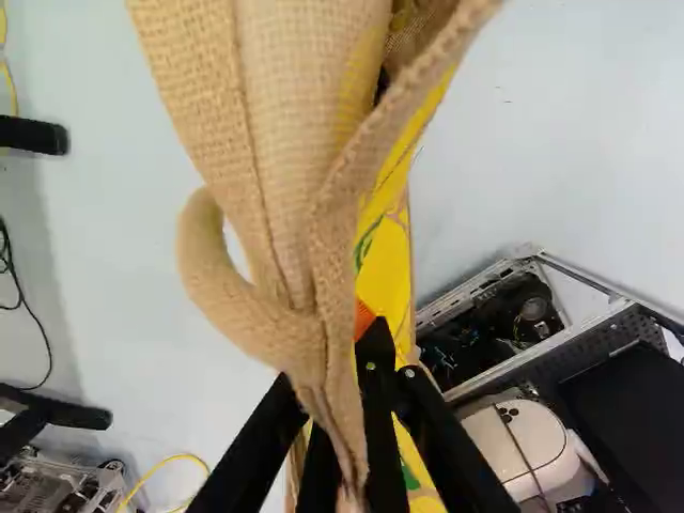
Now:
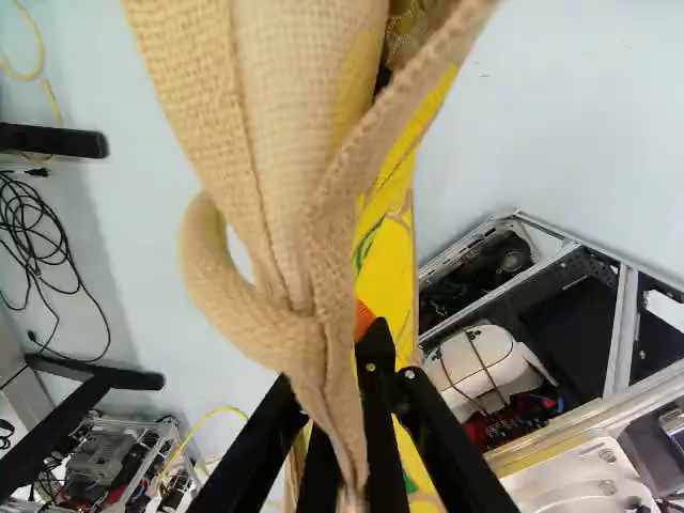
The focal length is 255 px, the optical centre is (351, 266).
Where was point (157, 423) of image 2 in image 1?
[100, 469]
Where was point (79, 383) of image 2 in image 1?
[11, 414]
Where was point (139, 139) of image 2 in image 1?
[107, 137]
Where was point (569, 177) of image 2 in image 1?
[588, 219]
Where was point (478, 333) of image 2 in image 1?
[514, 413]
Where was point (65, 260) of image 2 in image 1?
[7, 270]
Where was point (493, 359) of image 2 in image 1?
[541, 458]
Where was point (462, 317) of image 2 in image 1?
[485, 384]
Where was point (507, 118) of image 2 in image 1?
[527, 150]
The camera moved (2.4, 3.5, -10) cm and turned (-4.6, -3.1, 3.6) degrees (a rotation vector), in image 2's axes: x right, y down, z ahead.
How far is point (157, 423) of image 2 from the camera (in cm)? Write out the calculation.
Match in image 1: (100, 469)
Lens distortion: too large to triangulate
Depth by eye ≈ 106.2 cm
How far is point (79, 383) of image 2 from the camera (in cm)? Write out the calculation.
Match in image 1: (11, 414)
Lens distortion: too large to triangulate
Depth by eye ≈ 107.4 cm
